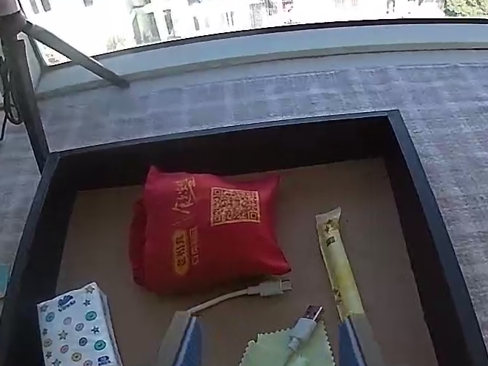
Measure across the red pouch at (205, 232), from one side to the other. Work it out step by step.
Real span: about 8.9 cm
Edge pixels: (198, 173), (213, 286)
Apparent span = sqrt((213 - 198)^2 + (286 - 173)^2) = 114 px
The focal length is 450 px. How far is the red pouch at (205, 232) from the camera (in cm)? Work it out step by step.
Depth = focal length * real span / apparent span = 450 * 8.9 / 114 = 35.1 cm
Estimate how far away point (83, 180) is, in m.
0.405
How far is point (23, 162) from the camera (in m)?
0.458
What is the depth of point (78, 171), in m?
0.398
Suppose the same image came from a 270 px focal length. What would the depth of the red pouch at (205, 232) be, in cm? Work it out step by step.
Depth = focal length * real span / apparent span = 270 * 8.9 / 114 = 21.1 cm
